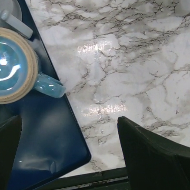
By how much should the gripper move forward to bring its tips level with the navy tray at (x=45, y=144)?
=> Still 6.0 centimeters.
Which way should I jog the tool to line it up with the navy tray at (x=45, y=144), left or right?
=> My answer: left.
